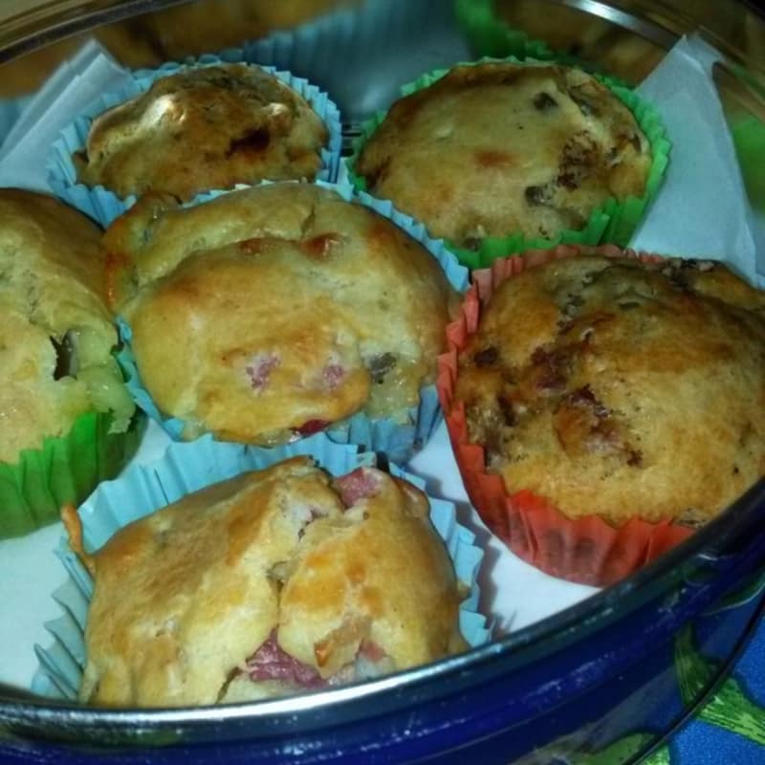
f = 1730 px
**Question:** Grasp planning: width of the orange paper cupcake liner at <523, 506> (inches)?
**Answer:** Looks like 2.3 inches.

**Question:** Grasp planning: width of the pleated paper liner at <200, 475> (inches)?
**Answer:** Looks like 2.7 inches.

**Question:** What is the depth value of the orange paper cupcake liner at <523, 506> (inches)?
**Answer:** 12.1 inches or so.

